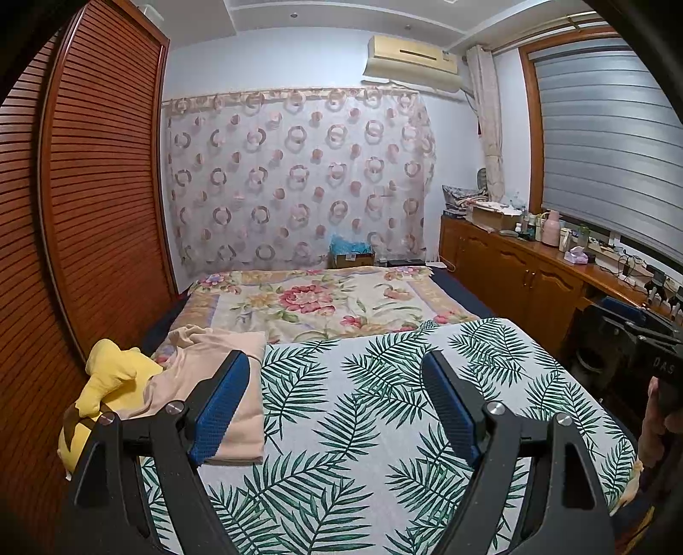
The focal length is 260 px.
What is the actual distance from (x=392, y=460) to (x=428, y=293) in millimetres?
1091

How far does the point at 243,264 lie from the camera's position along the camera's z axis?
6.628ft

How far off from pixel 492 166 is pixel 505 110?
554 mm

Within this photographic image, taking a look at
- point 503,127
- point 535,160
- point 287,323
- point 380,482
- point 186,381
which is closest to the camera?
point 380,482

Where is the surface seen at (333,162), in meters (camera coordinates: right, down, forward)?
(-0.013, -0.953, 1.856)

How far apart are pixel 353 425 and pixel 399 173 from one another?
205.9 centimetres

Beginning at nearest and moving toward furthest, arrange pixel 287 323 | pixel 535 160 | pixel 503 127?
1. pixel 287 323
2. pixel 535 160
3. pixel 503 127

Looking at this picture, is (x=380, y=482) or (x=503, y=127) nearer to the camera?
(x=380, y=482)

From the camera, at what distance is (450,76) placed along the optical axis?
1.523 m

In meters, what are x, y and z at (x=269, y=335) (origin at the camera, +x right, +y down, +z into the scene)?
(-0.229, 0.167, 0.890)

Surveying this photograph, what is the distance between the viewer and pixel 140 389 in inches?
16.90

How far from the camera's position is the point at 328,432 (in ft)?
0.924

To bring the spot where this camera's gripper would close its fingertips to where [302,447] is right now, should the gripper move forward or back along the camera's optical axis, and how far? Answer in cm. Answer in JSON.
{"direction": "forward", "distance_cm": 13.0}

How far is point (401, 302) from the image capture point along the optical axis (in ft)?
3.777

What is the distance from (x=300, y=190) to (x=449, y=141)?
138.6cm

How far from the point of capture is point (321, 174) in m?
1.877

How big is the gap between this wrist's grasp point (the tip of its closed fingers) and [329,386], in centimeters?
24.7

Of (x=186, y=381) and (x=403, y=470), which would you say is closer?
(x=403, y=470)

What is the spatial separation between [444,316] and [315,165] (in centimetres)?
145.4

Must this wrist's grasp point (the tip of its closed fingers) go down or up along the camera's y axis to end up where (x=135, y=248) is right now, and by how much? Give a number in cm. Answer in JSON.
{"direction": "up", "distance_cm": 18.4}

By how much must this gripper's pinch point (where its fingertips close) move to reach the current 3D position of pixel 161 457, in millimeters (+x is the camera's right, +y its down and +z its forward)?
(-48, 13, -80)

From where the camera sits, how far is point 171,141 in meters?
1.513

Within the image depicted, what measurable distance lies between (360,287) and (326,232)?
89.4 cm

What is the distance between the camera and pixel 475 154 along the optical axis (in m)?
1.987

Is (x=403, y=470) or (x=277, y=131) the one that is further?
(x=277, y=131)

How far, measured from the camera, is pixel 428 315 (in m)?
1.040

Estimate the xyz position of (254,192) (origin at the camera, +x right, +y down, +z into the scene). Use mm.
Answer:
(-607, -714, 1836)
